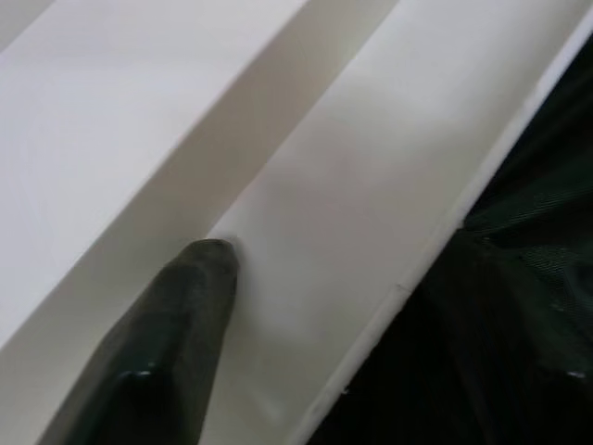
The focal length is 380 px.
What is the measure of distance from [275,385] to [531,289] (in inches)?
2.33

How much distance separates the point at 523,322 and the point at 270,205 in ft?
0.226

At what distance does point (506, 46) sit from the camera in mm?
114

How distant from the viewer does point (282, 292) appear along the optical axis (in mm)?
101

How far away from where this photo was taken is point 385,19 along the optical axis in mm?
125

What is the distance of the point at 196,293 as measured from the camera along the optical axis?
2.74 inches

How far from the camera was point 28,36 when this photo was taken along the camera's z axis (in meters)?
0.145

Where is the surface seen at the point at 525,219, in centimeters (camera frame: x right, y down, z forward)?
(5.9, 0.0, 10.1)

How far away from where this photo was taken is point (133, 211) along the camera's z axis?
92 millimetres

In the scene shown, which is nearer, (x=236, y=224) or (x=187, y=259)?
(x=187, y=259)

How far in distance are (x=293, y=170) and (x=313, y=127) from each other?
0.015 meters

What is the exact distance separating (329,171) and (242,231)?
0.031m

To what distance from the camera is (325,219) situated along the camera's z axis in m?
0.106

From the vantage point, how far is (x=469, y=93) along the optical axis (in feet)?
0.367

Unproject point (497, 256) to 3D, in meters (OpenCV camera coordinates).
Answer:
(0.039, 0.007, 0.075)

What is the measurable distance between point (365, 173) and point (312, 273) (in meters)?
0.032

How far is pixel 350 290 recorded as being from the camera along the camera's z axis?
0.096 metres

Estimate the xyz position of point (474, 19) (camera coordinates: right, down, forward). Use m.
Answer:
(0.056, -0.065, 0.122)

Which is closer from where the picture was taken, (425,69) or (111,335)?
(111,335)

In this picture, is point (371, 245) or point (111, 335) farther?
point (371, 245)
